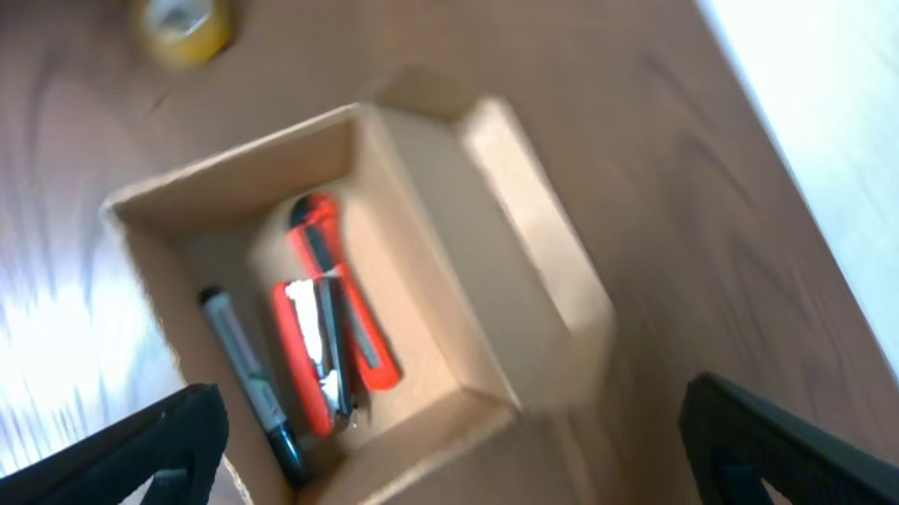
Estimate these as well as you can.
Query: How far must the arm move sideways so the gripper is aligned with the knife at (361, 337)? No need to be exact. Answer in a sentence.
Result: The left/right gap between the gripper fingers and the knife at (361, 337) measures 60 mm to the left.
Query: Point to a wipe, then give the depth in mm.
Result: I don't see the wipe anywhere in the frame.
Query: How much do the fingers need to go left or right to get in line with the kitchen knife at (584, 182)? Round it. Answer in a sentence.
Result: I can't tell, because I don't see any kitchen knife.
